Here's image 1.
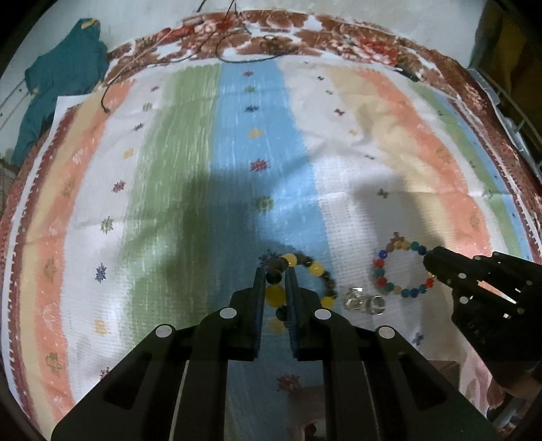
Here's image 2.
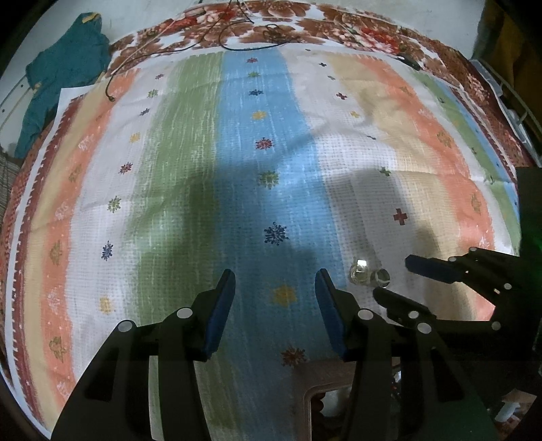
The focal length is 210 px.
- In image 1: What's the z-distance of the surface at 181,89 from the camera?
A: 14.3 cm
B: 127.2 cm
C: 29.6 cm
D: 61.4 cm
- C
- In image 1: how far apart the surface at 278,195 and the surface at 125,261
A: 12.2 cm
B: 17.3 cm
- B
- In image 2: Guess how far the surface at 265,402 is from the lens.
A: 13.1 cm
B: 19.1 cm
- A
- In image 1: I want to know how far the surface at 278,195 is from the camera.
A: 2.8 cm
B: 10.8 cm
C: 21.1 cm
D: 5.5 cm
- C
